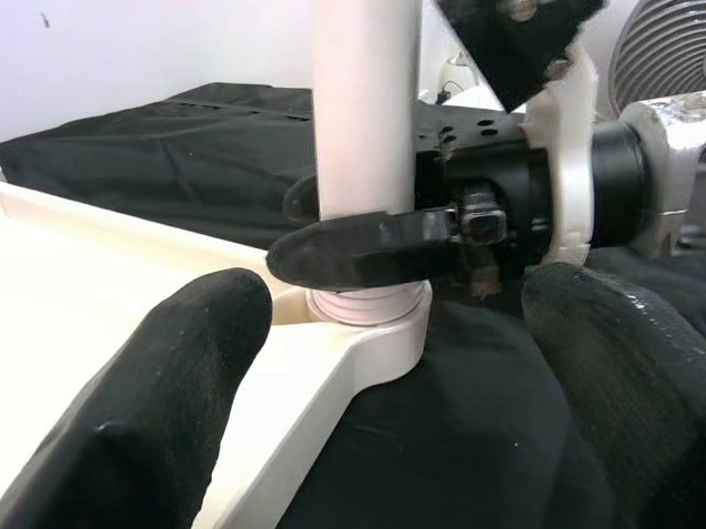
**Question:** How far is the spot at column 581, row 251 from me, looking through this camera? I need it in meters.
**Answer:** 0.15 m

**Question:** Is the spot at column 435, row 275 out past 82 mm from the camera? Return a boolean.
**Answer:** true

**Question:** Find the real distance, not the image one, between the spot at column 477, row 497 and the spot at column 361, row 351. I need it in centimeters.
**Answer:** 7 cm

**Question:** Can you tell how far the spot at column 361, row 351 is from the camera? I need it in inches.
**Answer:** 7 in

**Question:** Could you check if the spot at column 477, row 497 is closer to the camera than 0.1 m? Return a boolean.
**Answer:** false

